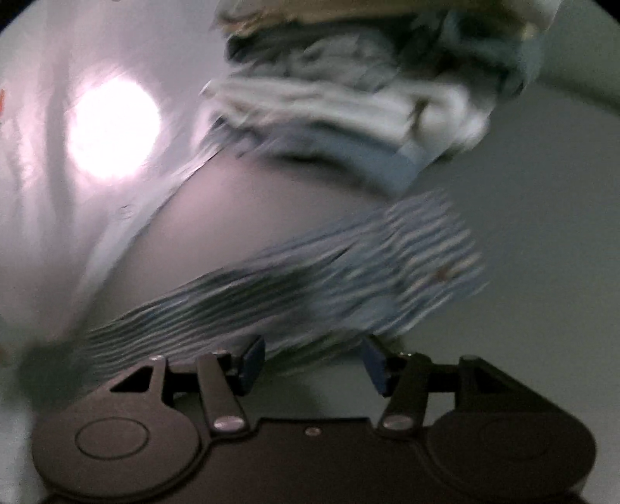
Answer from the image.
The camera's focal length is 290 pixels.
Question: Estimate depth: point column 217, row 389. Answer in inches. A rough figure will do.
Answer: 3 in

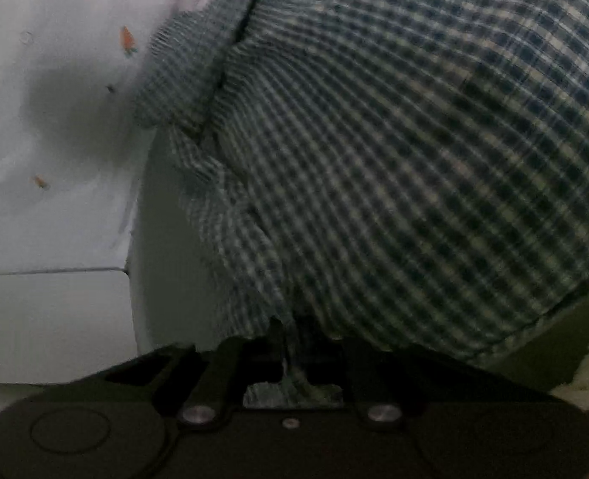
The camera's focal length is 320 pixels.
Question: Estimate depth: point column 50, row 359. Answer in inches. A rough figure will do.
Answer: 25 in

